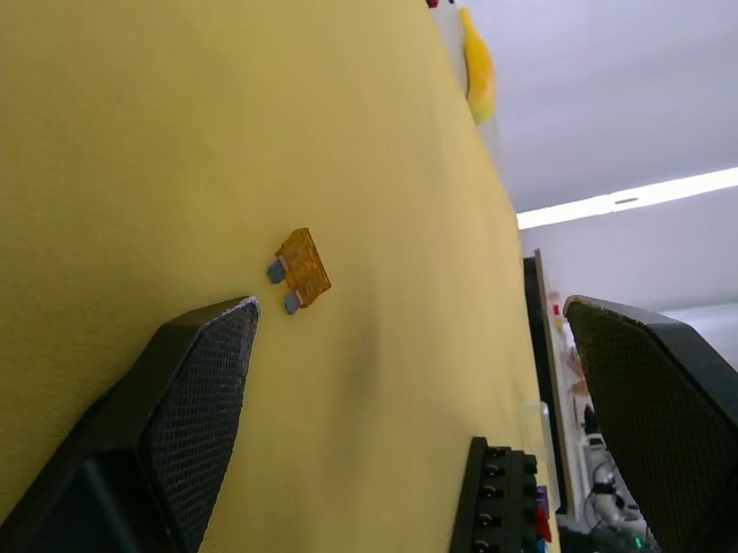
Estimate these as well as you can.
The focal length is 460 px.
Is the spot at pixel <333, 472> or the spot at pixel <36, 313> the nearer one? the spot at pixel <36, 313>
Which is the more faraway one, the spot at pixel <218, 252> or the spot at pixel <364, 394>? the spot at pixel <364, 394>
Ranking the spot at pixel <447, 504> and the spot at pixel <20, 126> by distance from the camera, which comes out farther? the spot at pixel <447, 504>
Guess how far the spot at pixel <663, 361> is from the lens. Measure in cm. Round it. 7 centimeters
